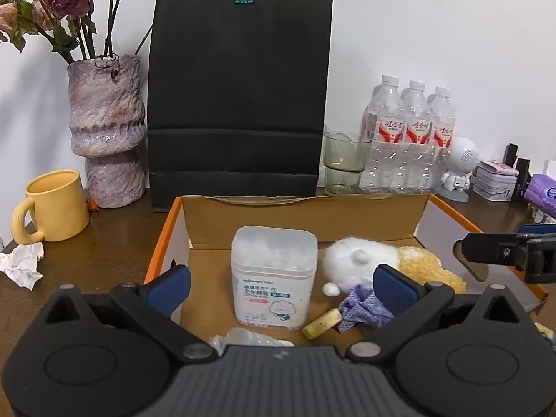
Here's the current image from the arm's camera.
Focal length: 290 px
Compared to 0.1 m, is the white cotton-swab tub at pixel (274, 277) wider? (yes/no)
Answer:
No.
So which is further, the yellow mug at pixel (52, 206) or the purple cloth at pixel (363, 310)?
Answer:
The yellow mug.
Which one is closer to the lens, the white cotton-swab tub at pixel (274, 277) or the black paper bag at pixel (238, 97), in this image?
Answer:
The white cotton-swab tub.
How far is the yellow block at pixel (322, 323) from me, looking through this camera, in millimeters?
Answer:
218 mm.
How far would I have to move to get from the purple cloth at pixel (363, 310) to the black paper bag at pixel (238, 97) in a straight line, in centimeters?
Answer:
30.8 cm.
